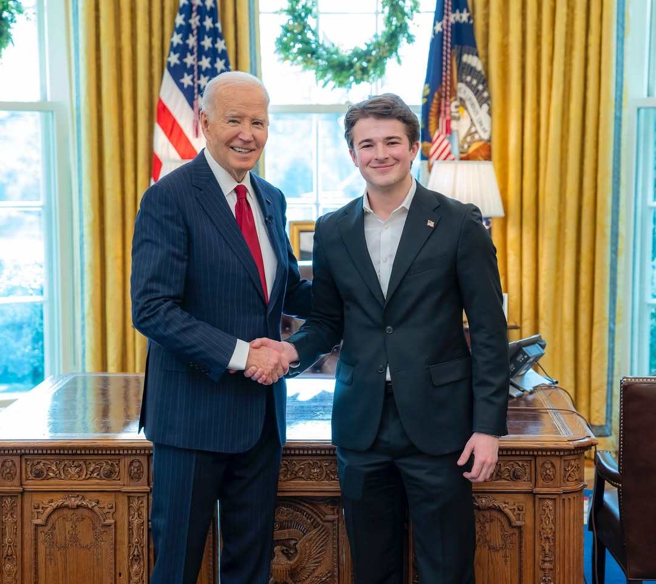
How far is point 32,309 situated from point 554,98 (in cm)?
338

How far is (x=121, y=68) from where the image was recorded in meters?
4.47

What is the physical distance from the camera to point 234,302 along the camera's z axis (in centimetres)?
191

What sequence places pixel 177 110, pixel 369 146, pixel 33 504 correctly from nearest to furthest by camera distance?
1. pixel 369 146
2. pixel 33 504
3. pixel 177 110

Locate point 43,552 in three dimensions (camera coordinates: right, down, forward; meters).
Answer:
(-0.84, 0.77, 2.26)

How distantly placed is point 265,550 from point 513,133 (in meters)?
3.21

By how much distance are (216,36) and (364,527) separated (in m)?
3.36

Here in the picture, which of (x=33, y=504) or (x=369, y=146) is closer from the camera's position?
(x=369, y=146)

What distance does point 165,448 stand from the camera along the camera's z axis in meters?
1.92

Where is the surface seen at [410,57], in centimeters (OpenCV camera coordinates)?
(51, -146, 477)

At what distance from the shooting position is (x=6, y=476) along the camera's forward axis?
2.24 m

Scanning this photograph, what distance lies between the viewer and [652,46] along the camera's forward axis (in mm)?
4602

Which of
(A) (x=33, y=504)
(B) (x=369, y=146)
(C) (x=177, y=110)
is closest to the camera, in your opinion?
(B) (x=369, y=146)

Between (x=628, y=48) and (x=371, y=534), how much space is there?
367 cm

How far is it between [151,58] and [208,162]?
278 cm

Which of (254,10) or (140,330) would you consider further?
(254,10)

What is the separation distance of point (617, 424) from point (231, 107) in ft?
11.6

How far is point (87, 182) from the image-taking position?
175 inches

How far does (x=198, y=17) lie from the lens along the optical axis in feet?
14.4

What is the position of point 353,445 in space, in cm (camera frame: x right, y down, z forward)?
(6, 38, 187)

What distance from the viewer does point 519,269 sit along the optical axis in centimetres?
456

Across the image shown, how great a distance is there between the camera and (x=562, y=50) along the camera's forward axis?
4.38 metres
